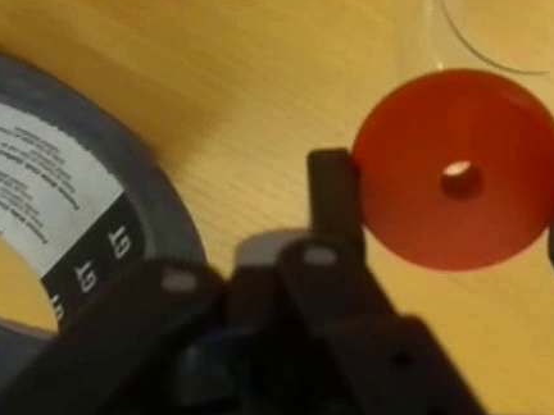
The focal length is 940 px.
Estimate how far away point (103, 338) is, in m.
0.107
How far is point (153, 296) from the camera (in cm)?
11.4
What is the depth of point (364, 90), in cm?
29.9
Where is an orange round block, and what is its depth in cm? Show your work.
Position in the image: (457, 150)
Edge pixels: (445, 71), (479, 266)
Size in pixels = √((479 - 445)² + (266 - 71)²) = 198 px
Actual size ≈ 3.6 cm
Depth = focal length · actual size / size in pixels = 940 · 3.6 / 198 = 17.1 cm
